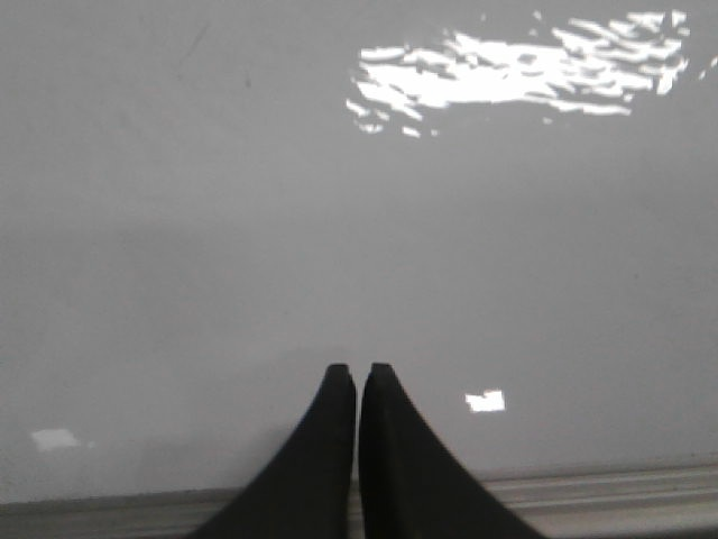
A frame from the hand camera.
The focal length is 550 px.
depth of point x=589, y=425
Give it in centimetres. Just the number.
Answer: 14.3
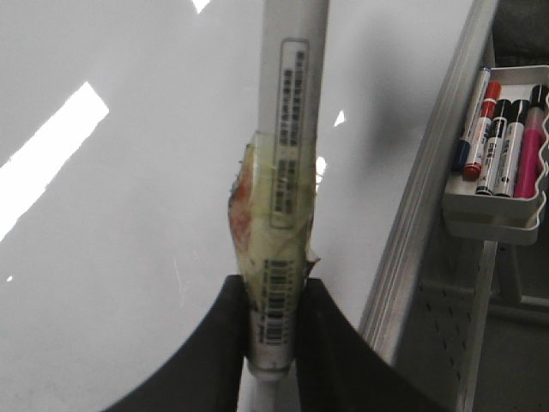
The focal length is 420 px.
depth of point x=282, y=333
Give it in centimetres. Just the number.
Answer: 10.3
